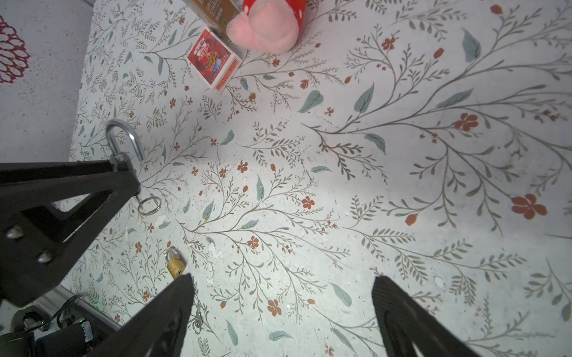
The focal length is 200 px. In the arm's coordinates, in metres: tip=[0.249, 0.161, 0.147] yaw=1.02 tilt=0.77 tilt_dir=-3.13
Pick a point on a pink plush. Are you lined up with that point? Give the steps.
Pink plush: pixel (265, 29)
Where the gripper would land if it went straight down: (340, 243)
Error right in the picture ≈ -0.049 m
Error up in the picture ≈ 0.202 m
Picture right, in the arm's axes = (cos(yaw), sin(yaw)) = (cos(1.02), sin(1.02)) = (0.523, 0.852)
Picture up, in the arm's axes = (-sin(yaw), cos(yaw)) = (-0.852, 0.523)
Move = error right × picture right + error up × picture up = -0.049 × (0.523, 0.852) + 0.202 × (-0.852, 0.523) = (-0.198, 0.064) m
New position = tip + move = (0.249, 0.161) + (-0.198, 0.064) = (0.051, 0.225) m
Distance to move = √((-0.198)² + 0.064²) = 0.208 m
Lined up (within 0.02 m)? 0.208 ≥ 0.02, so no
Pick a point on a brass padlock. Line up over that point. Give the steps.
Brass padlock: pixel (175, 263)
Where the gripper would land if it went straight down: (340, 243)
Error right in the picture ≈ -0.241 m
Error up in the picture ≈ -0.040 m
Picture right, in the arm's axes = (cos(yaw), sin(yaw)) = (cos(1.02), sin(1.02)) = (0.523, 0.852)
Picture up, in the arm's axes = (-sin(yaw), cos(yaw)) = (-0.852, 0.523)
Move = error right × picture right + error up × picture up = -0.241 × (0.523, 0.852) + (-0.040) × (-0.852, 0.523) = (-0.092, -0.226) m
New position = tip + move = (0.249, 0.161) + (-0.092, -0.226) = (0.157, -0.065) m
Distance to move = √((-0.092)² + (-0.226)²) = 0.244 m
Lined up to begin with (within 0.02 m)? 0.244 ≥ 0.02, so no
